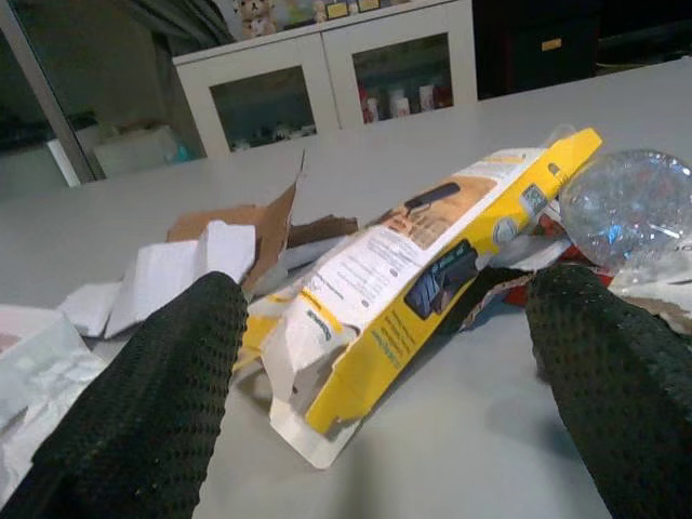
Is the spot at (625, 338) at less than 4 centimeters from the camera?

No.

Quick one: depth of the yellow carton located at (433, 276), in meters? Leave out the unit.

0.215

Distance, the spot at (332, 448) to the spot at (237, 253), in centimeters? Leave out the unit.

14.2

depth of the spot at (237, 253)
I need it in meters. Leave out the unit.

0.287

